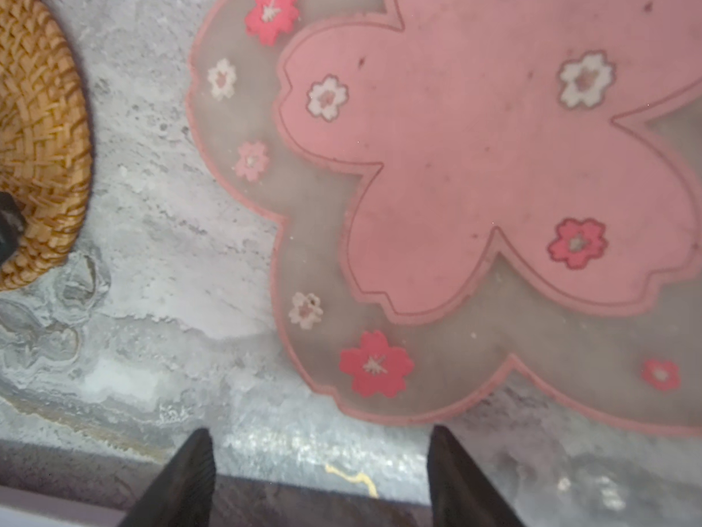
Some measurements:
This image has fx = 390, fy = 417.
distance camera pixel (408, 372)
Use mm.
105 mm
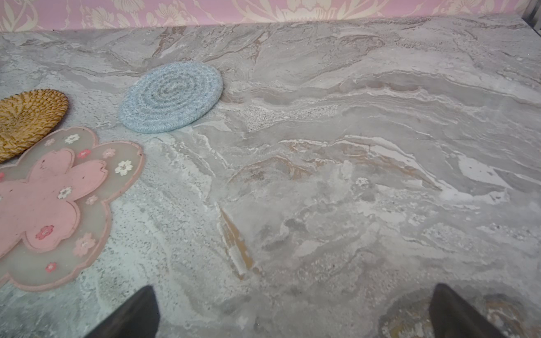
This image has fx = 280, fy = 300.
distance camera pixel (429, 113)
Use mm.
242 mm
